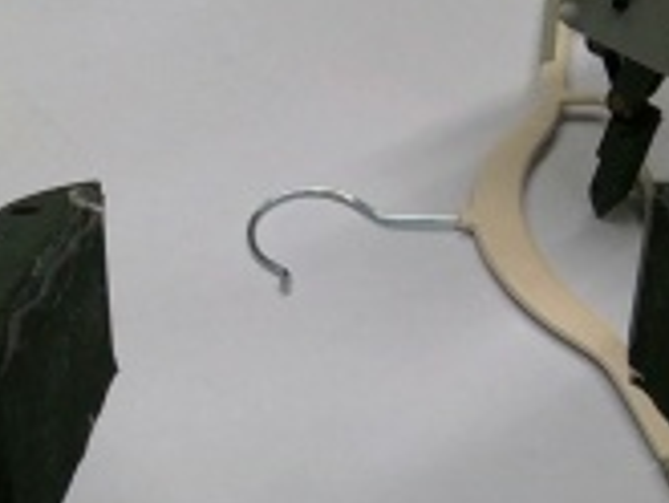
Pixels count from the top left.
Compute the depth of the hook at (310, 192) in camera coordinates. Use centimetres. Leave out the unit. 33.8
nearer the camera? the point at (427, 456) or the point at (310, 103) point at (427, 456)
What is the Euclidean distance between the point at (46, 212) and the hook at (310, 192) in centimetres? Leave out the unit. 24.3
